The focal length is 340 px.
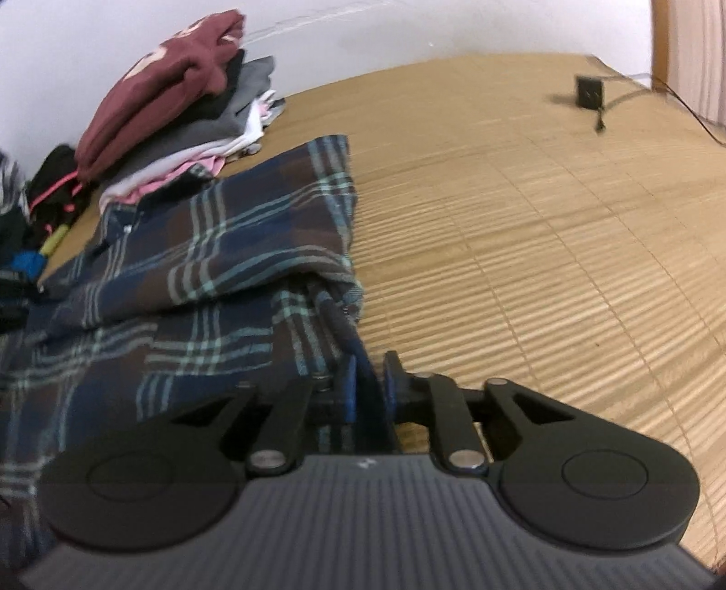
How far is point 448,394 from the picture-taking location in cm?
8.9

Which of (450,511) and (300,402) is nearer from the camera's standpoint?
(450,511)

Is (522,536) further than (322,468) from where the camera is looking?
No

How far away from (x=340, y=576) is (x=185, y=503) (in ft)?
0.096

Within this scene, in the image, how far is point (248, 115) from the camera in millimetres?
362

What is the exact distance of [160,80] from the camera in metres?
0.285

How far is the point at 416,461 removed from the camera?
59 millimetres

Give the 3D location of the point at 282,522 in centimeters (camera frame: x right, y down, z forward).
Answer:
(-1.3, 3.5, 4.3)

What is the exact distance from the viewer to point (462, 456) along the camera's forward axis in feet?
0.195

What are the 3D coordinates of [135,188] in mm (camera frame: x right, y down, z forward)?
(-308, -148, 368)

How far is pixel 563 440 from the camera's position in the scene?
0.059 m

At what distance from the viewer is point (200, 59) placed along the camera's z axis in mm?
284

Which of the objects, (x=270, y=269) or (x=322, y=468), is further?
(x=270, y=269)

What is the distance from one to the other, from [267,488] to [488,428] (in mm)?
64

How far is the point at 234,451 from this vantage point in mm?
71

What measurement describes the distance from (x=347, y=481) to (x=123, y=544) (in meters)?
0.042

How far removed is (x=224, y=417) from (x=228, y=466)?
22 mm
